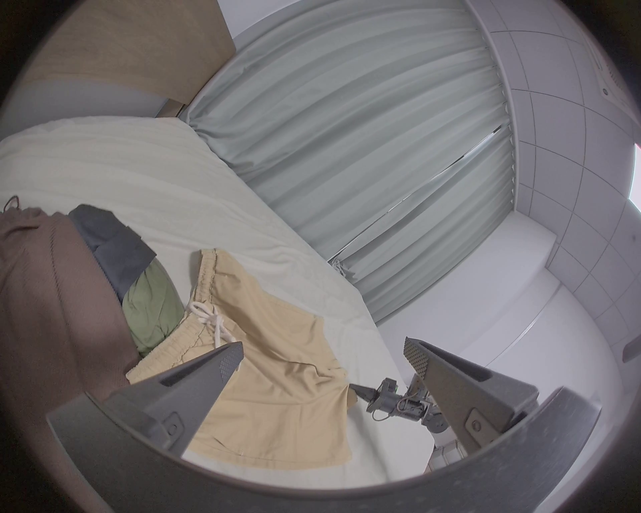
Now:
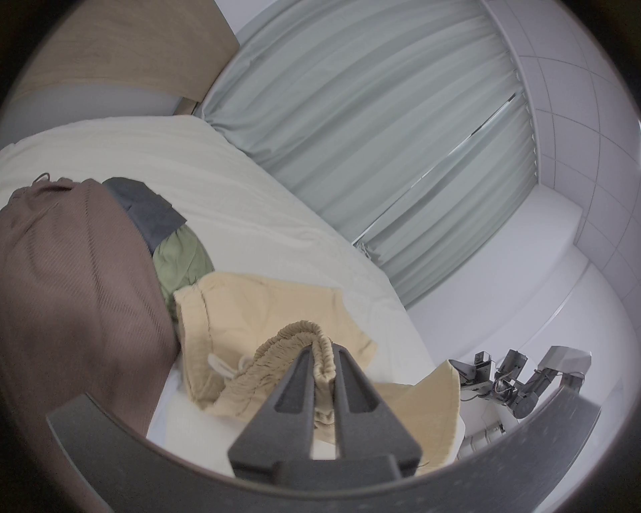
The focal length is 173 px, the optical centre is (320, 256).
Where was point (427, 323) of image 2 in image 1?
[398, 340]
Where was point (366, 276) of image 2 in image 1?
[339, 297]
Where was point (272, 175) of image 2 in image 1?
[252, 190]
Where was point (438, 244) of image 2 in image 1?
[412, 265]
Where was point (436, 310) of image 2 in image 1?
[407, 327]
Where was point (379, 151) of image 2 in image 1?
[361, 173]
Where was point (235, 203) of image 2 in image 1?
[210, 226]
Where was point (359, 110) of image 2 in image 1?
[346, 131]
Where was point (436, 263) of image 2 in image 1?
[409, 282]
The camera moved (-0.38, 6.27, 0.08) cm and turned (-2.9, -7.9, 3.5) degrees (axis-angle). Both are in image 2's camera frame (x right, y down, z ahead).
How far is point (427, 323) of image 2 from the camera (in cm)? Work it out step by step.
Same point in image 1: (398, 340)
Lens distortion: too large to triangulate
Depth ≈ 184.7 cm
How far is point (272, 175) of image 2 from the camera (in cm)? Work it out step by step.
Same point in image 1: (252, 190)
Lens distortion: too large to triangulate
Depth ≈ 101.5 cm
